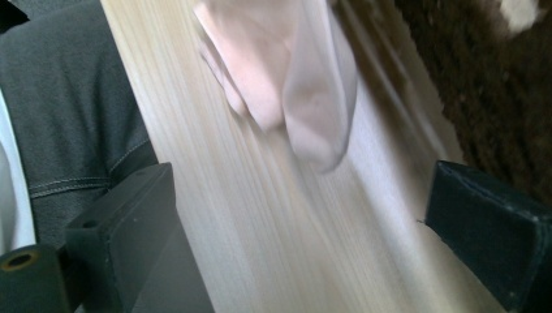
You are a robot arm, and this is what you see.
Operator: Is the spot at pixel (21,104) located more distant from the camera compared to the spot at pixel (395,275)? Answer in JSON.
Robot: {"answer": true}
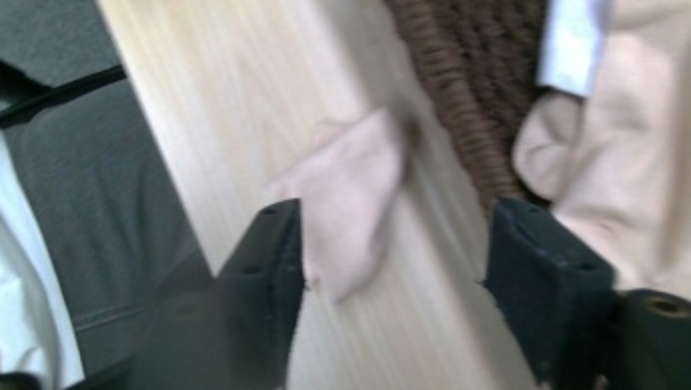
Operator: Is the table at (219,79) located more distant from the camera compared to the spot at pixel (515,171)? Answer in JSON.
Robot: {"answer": true}
